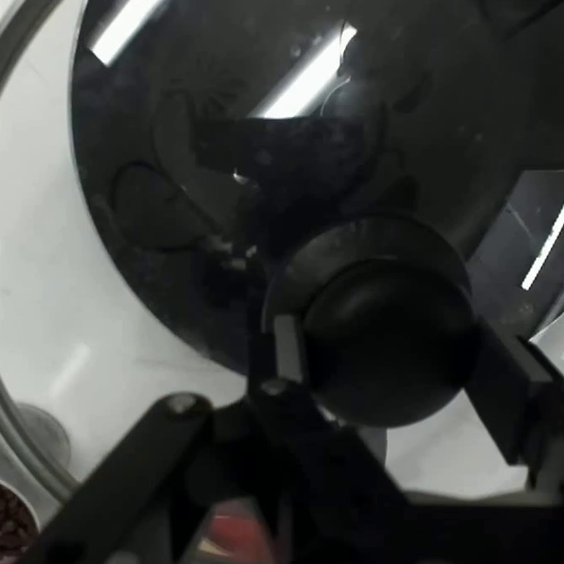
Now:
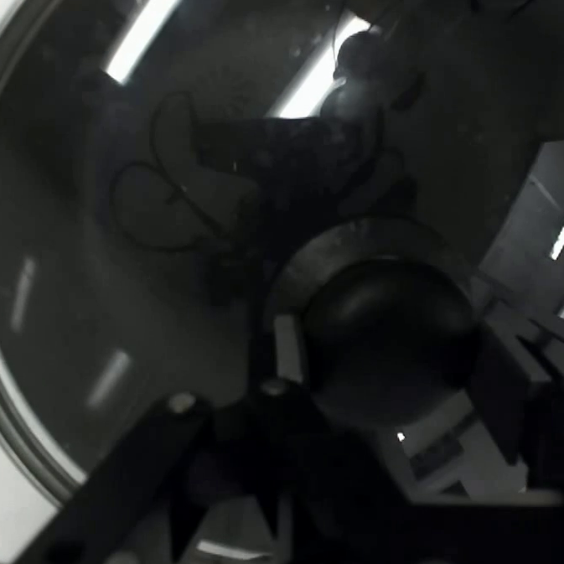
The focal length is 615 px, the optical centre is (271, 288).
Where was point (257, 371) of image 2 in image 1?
on the gripper
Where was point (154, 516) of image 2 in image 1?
on the gripper
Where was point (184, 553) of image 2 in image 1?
on the gripper
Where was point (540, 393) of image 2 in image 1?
on the gripper
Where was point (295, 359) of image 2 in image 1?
on the gripper
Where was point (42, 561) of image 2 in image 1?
on the gripper
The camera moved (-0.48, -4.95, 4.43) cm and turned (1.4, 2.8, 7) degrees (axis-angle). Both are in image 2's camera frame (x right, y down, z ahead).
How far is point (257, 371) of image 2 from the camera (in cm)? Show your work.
Match in image 1: it moves with the camera, so can't triangulate
Depth ≈ 14.2 cm
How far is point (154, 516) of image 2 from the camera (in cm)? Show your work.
Match in image 1: it moves with the camera, so can't triangulate
Depth ≈ 9.2 cm
